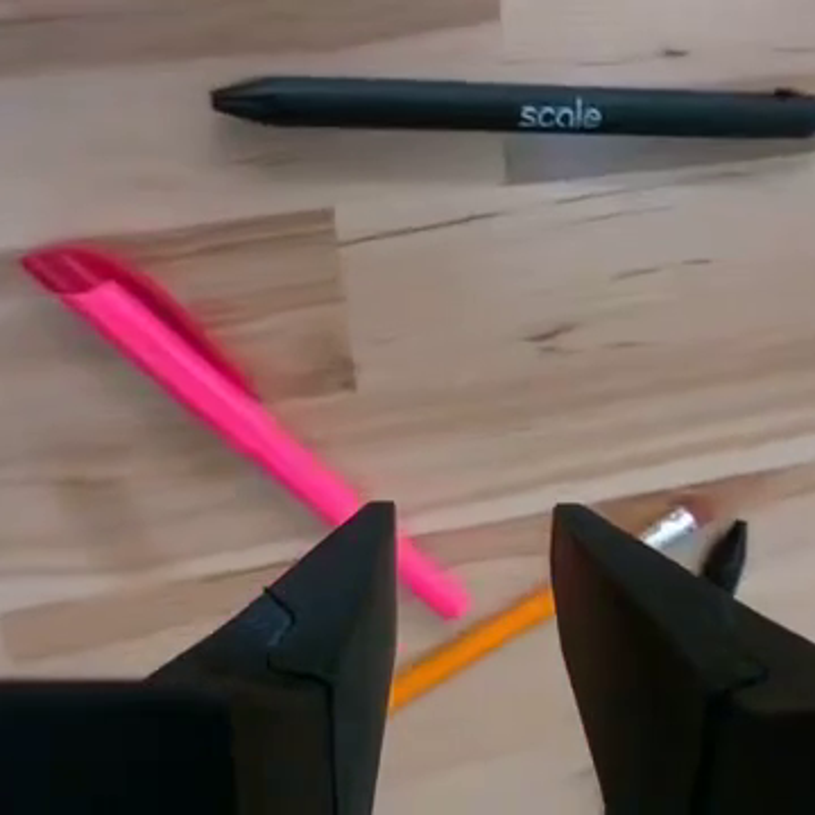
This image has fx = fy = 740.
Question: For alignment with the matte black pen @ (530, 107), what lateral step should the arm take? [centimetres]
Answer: right: 1.3 cm

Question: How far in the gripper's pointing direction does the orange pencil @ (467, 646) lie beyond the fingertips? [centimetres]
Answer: 7.9 cm

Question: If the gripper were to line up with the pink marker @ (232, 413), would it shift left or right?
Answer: left

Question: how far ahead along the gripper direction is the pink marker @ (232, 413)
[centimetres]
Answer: 5.9 cm

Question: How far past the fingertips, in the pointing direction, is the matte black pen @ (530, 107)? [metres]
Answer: 0.070 m

